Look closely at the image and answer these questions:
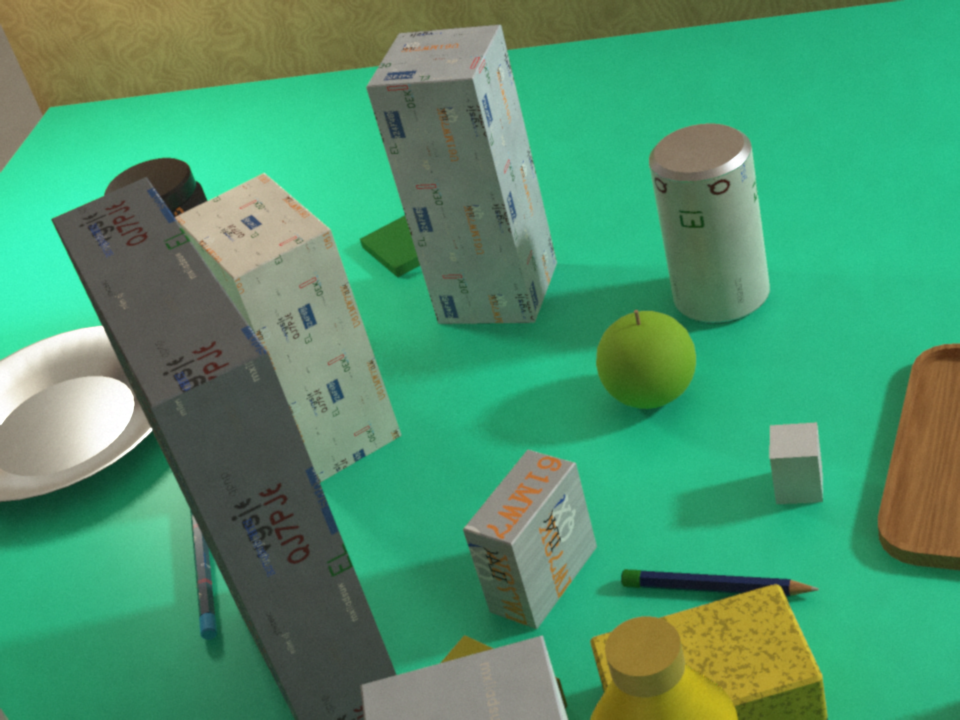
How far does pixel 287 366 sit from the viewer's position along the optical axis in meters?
0.916

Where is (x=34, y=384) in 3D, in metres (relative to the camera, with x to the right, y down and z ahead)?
(-0.337, 0.019, 1.123)

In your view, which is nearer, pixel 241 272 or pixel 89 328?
pixel 241 272

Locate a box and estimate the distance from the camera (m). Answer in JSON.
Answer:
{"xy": [298, 316], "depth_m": 0.904}

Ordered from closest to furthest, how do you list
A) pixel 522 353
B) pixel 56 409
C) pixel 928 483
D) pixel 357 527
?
pixel 928 483 < pixel 357 527 < pixel 522 353 < pixel 56 409

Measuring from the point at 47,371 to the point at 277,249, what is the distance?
0.331 meters

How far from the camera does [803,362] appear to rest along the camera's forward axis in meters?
0.957

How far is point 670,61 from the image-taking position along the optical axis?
4.289ft

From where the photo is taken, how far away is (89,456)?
104.3 cm

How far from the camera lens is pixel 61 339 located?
1142 mm

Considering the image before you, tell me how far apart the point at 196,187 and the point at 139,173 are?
42mm

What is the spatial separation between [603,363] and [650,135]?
1.131 feet

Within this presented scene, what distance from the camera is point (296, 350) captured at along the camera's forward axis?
914mm

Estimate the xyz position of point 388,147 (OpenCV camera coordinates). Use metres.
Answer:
(-0.061, -0.141, 0.987)

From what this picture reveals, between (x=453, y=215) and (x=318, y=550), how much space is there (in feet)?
1.316

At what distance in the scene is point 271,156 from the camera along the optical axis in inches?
52.61

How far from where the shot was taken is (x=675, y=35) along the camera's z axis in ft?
4.406

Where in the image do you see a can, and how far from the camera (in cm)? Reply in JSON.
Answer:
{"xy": [710, 222], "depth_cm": 95.1}

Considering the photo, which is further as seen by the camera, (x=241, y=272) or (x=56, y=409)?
(x=56, y=409)
